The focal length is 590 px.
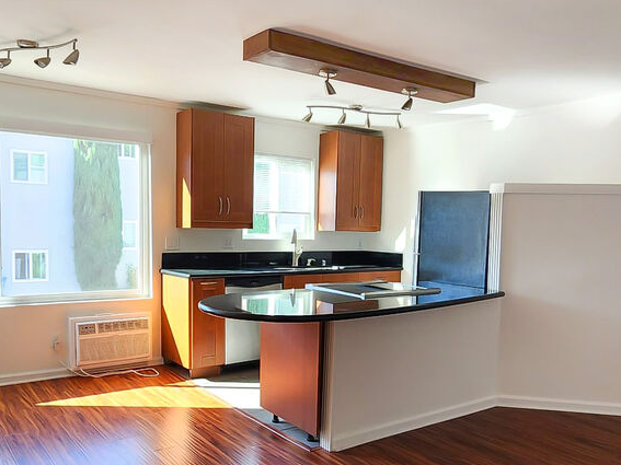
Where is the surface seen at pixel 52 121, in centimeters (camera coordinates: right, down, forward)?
(-205, -87, 494)

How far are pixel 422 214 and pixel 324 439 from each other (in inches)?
79.7

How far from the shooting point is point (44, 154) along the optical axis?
498 centimetres

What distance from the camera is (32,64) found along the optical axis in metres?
4.36

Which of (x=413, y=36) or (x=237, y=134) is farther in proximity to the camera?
(x=237, y=134)

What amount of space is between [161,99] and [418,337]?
3.17 meters

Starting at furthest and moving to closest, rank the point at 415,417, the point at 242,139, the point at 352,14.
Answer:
the point at 242,139
the point at 415,417
the point at 352,14

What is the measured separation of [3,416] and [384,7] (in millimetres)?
3488

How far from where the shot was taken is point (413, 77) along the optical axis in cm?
402

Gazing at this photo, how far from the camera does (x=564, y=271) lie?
4184mm

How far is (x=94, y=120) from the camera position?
16.8 feet

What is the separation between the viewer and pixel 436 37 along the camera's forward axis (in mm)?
3374

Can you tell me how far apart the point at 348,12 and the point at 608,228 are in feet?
8.15

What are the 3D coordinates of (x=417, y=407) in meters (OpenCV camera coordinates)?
(0.73, 1.17, 3.80)

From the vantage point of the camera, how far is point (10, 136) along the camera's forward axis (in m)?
4.81

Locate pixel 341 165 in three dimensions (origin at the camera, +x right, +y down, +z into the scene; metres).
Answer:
(0.35, -0.69, 6.29)

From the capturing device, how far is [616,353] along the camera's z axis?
4111 millimetres

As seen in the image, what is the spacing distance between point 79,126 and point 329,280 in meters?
2.60

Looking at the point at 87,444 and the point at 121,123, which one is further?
the point at 121,123

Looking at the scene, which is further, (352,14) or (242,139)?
(242,139)

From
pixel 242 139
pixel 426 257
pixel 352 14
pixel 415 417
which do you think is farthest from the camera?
pixel 242 139

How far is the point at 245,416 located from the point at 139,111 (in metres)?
2.86

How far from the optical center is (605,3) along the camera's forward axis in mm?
2736
